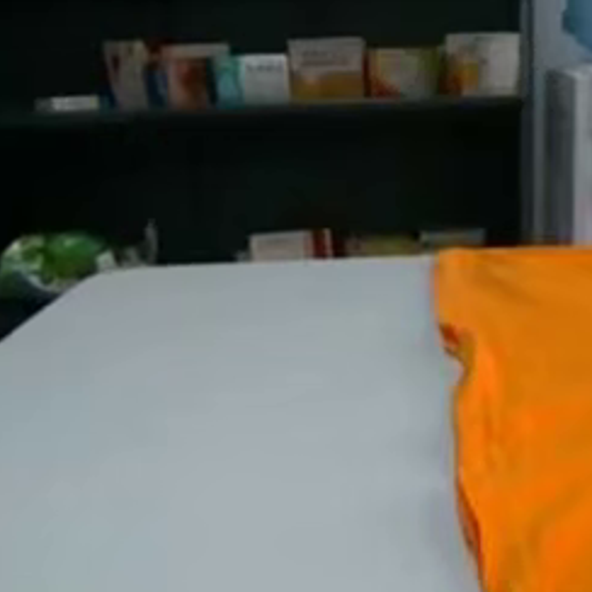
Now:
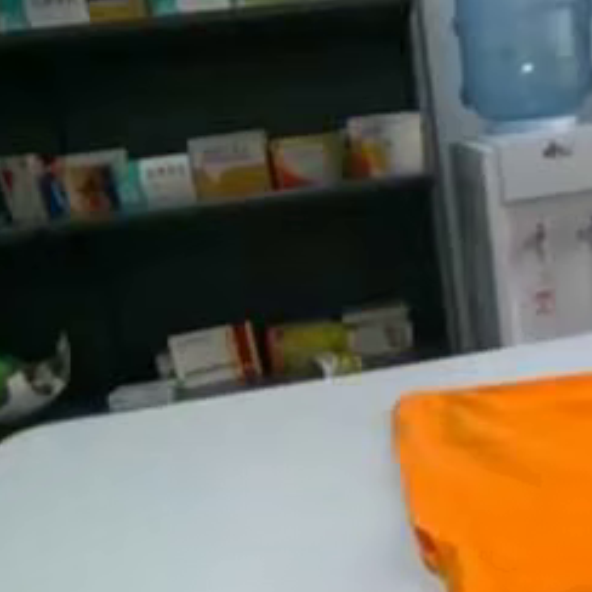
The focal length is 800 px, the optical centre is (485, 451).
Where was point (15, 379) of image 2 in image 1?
[104, 257]
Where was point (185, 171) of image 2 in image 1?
[283, 70]
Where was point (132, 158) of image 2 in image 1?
[234, 53]
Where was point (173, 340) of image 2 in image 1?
[254, 239]
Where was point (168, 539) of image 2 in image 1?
[220, 363]
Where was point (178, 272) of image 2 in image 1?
[266, 173]
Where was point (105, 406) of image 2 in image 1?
hidden
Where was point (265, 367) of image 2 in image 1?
hidden
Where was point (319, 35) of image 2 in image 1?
out of view
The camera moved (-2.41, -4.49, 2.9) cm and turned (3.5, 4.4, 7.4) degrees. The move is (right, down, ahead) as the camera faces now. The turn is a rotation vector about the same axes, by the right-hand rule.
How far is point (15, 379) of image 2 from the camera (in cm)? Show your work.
Same point in image 1: (104, 257)
Lens distortion: small
Corrected for the turn = (104, 257) rotated by (-3.5, -4.4, -7.4) degrees = (11, 357)
Disparity in y = 357 - 379 = -22 px
Pixels from centre = 357 - 451 = -94 px
Depth = (focal length * move down - pixels from centre * move ahead) / disparity = (800 * (-4.49) - (-94) * 2.9) / (-22) = (-3592 - (-272.6)) / (-22) = -3319.4 / (-22) = 150.9 cm
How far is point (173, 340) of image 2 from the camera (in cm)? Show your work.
Same point in image 1: (254, 239)
Lens distortion: small
Corrected for the turn = (254, 239) rotated by (-3.5, -4.4, -7.4) degrees = (167, 321)
Disparity in y = 321 - 340 = -19 px
Pixels from centre = 321 - 451 = -130 px
Depth = (focal length * move down - pixels from centre * move ahead) / disparity = (800 * (-4.49) - (-130) * 2.9) / (-19) = (-3592 - (-377)) / (-19) = -3215 / (-19) = 169.2 cm
